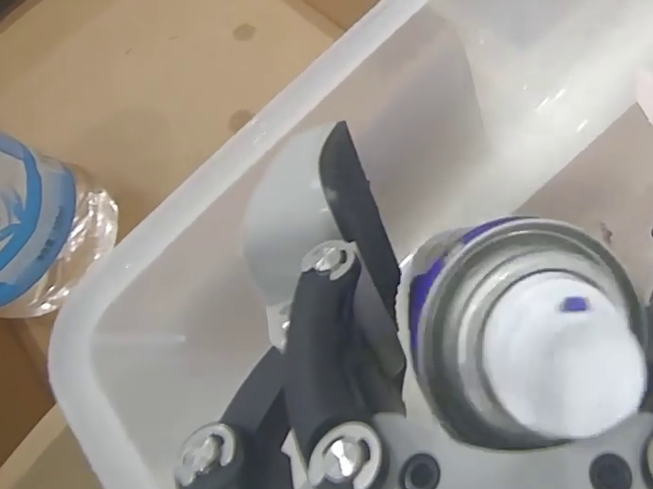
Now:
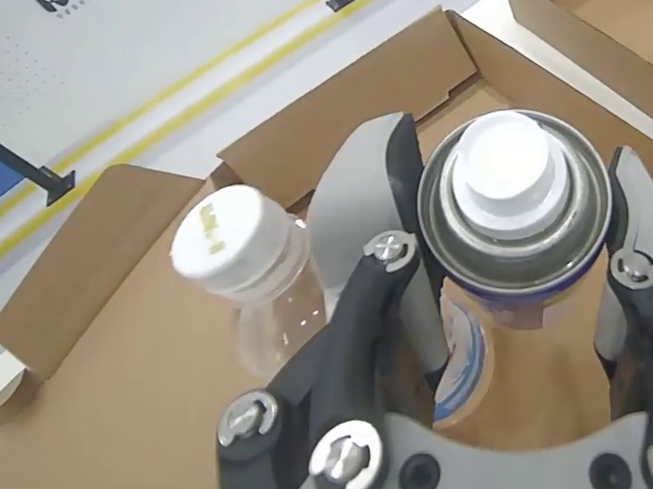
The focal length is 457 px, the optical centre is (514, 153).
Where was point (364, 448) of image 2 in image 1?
on the gripper
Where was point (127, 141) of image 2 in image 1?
out of view
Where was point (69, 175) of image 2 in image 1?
out of view
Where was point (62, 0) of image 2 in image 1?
out of view
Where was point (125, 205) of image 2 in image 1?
out of view
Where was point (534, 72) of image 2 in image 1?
out of view
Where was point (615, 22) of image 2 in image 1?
out of view
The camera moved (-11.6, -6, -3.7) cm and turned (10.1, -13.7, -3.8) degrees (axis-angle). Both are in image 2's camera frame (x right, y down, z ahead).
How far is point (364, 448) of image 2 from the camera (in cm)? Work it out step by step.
Match in image 1: it moves with the camera, so can't triangulate
Depth ~ 6.1 cm
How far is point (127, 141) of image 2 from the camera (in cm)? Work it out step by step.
Match in image 1: out of view, so can't triangulate
Depth ~ 184.0 cm
